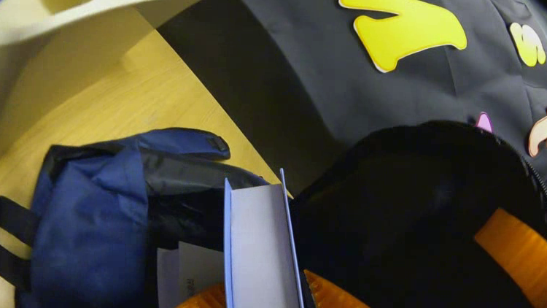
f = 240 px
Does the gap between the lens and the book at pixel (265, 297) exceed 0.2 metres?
No.
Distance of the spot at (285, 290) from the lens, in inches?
It's about 4.0 inches away.
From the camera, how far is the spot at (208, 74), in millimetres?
It's 384 millimetres away.
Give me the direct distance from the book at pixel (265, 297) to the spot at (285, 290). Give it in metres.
Best guess: 0.011 metres.
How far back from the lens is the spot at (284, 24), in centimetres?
Depth: 33.1 centimetres.
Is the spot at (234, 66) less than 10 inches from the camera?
No.
